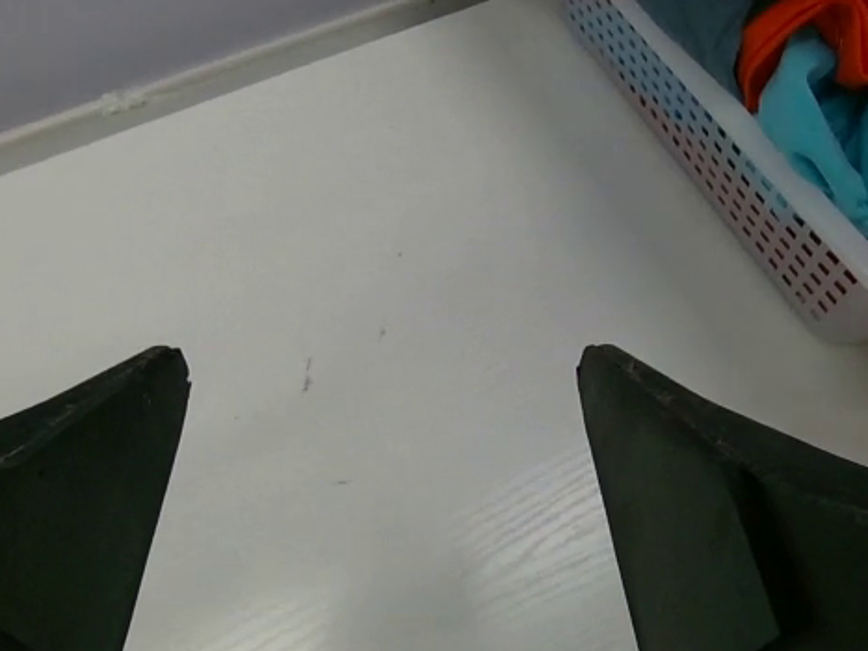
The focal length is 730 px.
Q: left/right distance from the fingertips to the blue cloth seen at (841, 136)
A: right 17.2 centimetres
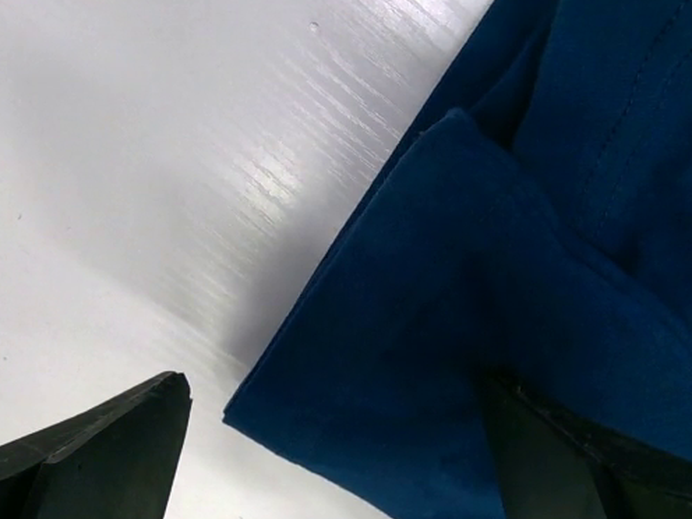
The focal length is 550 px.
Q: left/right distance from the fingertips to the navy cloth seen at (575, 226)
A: right 5.8 centimetres
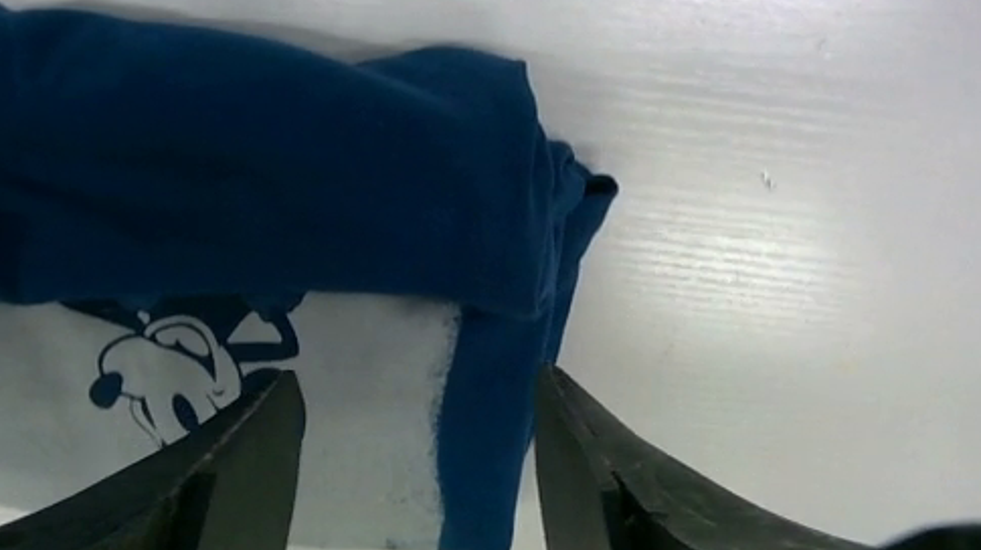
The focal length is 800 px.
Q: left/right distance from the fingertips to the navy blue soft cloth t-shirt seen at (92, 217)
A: left 8.8 centimetres
